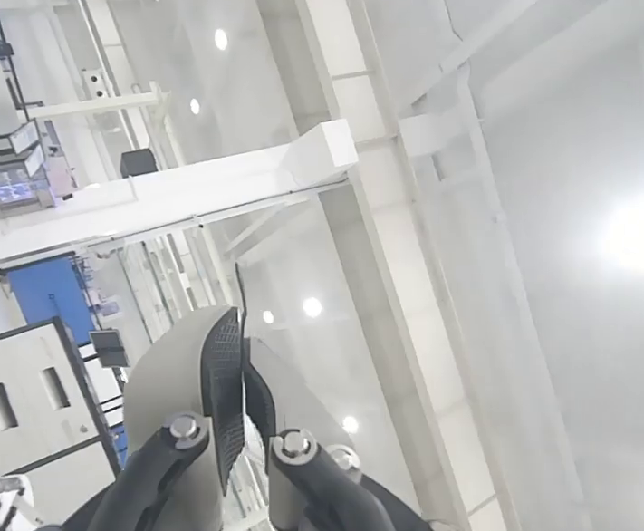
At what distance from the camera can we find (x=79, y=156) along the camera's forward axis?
13.549ft

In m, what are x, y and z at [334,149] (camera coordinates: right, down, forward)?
(0.065, -0.727, 2.894)

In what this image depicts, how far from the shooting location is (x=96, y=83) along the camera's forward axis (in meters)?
4.232

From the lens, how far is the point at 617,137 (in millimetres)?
2274

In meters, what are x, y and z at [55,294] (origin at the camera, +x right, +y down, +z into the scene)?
(-2.574, 0.243, 3.656)

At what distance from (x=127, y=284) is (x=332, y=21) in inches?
130.54

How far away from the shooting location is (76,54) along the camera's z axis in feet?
13.821

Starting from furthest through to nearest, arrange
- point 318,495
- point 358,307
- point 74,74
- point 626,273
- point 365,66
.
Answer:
point 74,74 → point 358,307 → point 365,66 → point 626,273 → point 318,495

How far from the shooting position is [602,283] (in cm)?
243.9

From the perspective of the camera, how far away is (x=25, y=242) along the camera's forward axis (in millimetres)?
2715

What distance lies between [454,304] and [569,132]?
47.19 inches

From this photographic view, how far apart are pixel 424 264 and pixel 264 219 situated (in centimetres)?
157.7

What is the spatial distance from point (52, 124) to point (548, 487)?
16.896 ft

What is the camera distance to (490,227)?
9.390 feet

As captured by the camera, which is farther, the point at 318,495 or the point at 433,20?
the point at 433,20

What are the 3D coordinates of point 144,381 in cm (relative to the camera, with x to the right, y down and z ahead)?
(-4.5, 2.9, 9.8)

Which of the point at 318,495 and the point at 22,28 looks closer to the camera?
the point at 318,495

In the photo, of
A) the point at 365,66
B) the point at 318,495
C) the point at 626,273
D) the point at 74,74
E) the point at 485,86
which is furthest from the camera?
the point at 74,74

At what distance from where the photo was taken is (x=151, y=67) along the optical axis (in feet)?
14.993

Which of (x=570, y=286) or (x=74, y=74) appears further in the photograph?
(x=74, y=74)

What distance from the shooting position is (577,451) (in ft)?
8.835

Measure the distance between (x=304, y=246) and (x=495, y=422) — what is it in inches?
79.94

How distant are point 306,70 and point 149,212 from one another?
157.8cm
